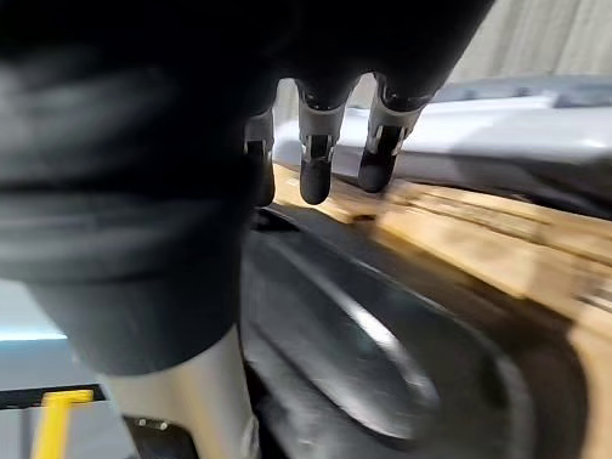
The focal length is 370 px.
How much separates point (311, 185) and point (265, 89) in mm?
92

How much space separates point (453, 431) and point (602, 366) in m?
0.056

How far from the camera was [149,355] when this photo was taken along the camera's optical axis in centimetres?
6.9

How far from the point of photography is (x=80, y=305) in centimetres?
6.2

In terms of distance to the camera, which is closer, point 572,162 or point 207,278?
point 207,278

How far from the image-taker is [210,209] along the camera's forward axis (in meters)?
0.064

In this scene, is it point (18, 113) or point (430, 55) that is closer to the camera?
point (18, 113)

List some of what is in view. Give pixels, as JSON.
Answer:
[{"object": "black shell", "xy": [397, 375]}]

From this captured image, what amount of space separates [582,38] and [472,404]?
1.953 ft

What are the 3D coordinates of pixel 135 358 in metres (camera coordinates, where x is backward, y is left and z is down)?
(-0.068, 0.033, 0.025)

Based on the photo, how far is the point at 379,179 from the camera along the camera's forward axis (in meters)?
0.145

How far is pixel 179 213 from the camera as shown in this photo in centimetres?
6.0

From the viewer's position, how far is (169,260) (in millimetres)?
63

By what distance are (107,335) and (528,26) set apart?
0.719 meters

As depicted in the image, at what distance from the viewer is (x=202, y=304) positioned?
0.231 ft

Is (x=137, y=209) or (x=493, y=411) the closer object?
(x=137, y=209)

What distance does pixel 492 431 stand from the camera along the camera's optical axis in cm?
13.1

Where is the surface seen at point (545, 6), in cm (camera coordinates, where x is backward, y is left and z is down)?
(-56.8, -34.5, -32.0)
